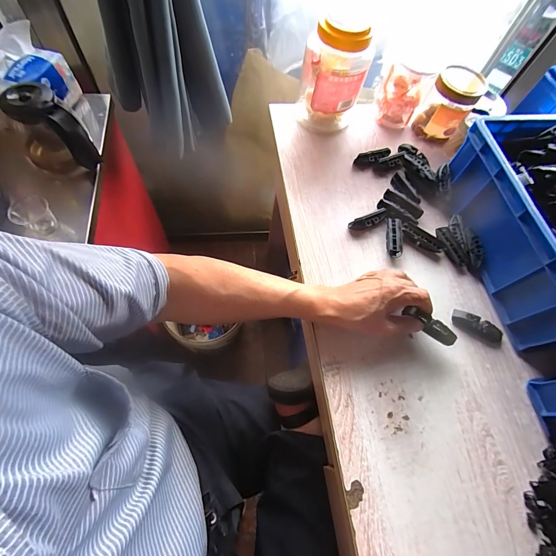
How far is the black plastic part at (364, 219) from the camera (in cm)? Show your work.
Edges: (348, 229), (386, 214)
Real span ≈ 6.7 cm
Span in pixels = √((386 − 348)² + (229 − 214)²) = 41 px
Focal length ≈ 300 px
Distance = focal length × real span / span in pixels = 300 × 6.7 / 41 = 49.0 cm
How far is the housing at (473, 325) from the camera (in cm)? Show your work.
Edges: (452, 314), (502, 339)
Real span ≈ 8.1 cm
Span in pixels = √((502 − 452)² + (339 − 314)²) = 56 px
Distance = focal length × real span / span in pixels = 300 × 8.1 / 56 = 43.4 cm
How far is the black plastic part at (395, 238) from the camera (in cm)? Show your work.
Edges: (394, 218), (394, 258)
Real span ≈ 6.5 cm
Span in pixels = 258 − 218 = 40 px
Distance = focal length × real span / span in pixels = 300 × 6.5 / 40 = 48.8 cm
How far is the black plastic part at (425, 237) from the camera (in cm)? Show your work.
Edges: (402, 225), (444, 251)
Real span ≈ 7.9 cm
Span in pixels = √((444 − 402)² + (251 − 225)²) = 49 px
Distance = focal length × real span / span in pixels = 300 × 7.9 / 49 = 48.4 cm
